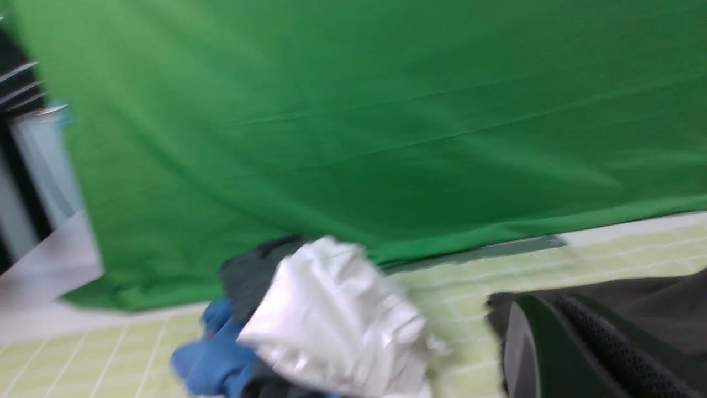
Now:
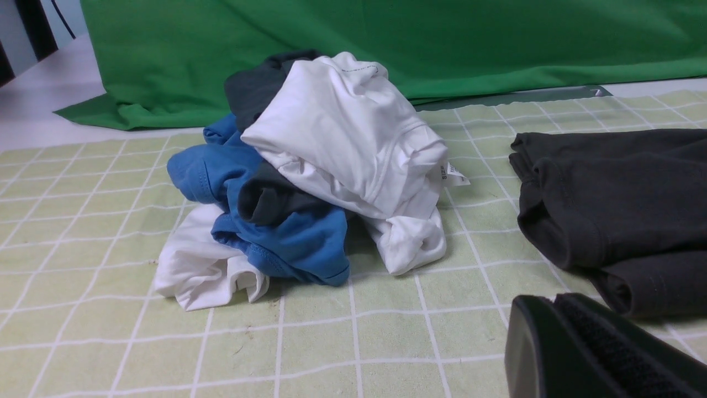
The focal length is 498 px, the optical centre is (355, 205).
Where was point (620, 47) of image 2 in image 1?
[567, 201]
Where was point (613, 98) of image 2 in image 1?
[568, 248]
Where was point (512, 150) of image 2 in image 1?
[487, 310]
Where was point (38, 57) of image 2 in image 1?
[38, 239]
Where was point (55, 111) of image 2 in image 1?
[56, 298]
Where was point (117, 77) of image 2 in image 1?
[116, 264]
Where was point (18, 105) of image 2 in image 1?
[19, 293]
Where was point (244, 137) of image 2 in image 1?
[242, 336]
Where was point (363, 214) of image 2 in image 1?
[354, 397]
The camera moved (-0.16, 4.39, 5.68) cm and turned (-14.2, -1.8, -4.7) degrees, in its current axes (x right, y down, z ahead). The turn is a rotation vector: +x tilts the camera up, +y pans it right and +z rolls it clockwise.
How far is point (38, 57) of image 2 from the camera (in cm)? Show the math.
Same point in image 1: (38, 239)
Lens distortion: small
With the camera's turn undone = (38, 239) rotated by (14.2, 1.8, 4.7) degrees = (57, 89)
Shift in y = 89 - 57 = 32 px
Pixels from centre = 89 - 205 = -116 px
Depth = (focal length × move down - pixels from centre × move ahead) / shift = (498 × 4.39 - (-116) × 5.68) / 32 = (2186.22 - (-658.88)) / 32 = 2845.1 / 32 = 88.9 cm
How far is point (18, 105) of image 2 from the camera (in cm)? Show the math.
Same point in image 1: (19, 293)
Lens distortion: small
With the camera's turn undone = (19, 293) rotated by (14.2, 1.8, 4.7) degrees = (42, 142)
Shift in y = 142 - 105 = 37 px
Pixels from centre = 142 - 205 = -63 px
Depth = (focal length × move down - pixels from centre × move ahead) / shift = (498 × 4.39 - (-63) × 5.68) / 37 = (2186.22 - (-357.84)) / 37 = 2544.06 / 37 = 68.8 cm
